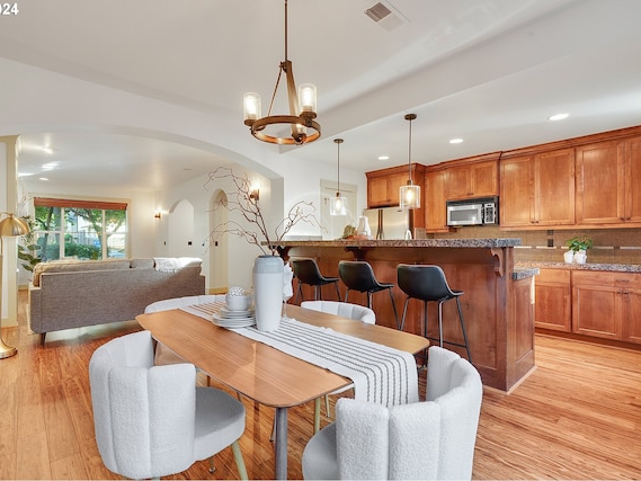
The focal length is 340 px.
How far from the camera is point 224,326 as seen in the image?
1576 mm

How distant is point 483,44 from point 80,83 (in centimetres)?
328

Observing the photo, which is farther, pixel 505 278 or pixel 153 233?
pixel 153 233

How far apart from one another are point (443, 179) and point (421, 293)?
10.5 ft

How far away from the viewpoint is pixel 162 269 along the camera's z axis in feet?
14.5

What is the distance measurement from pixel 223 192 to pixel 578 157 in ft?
18.4

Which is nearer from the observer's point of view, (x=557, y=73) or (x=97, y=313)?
(x=557, y=73)

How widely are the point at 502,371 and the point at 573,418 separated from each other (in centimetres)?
48

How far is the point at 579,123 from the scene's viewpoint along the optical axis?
3362 millimetres

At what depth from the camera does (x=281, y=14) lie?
6.86 feet

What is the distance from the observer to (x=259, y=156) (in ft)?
13.7

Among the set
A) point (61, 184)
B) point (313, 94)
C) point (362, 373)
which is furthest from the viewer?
point (61, 184)

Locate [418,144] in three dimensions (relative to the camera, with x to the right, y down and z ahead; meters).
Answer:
(1.23, -1.19, 4.19)

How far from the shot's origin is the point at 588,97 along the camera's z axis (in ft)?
9.03

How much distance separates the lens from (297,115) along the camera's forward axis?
2.07 meters

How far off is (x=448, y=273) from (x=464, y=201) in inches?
98.0

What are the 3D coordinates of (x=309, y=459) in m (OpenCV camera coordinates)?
(-0.03, 0.65, 1.01)

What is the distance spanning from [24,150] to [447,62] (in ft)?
19.7

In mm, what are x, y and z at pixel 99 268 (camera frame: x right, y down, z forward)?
(-2584, 330, 4016)

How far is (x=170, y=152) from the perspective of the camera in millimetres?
5244

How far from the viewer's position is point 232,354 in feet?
4.01

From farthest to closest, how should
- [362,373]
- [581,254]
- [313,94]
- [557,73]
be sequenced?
1. [581,254]
2. [557,73]
3. [313,94]
4. [362,373]

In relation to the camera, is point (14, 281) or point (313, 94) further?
point (14, 281)
